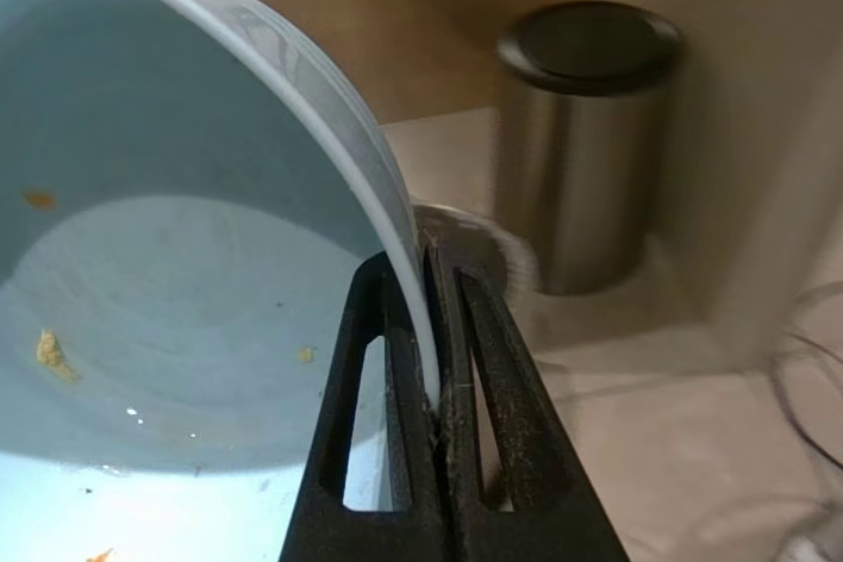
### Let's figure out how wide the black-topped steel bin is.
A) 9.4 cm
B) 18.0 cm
B

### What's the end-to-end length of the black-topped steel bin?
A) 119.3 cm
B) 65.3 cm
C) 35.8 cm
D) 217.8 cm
C

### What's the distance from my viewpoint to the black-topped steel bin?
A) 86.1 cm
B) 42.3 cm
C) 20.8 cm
A

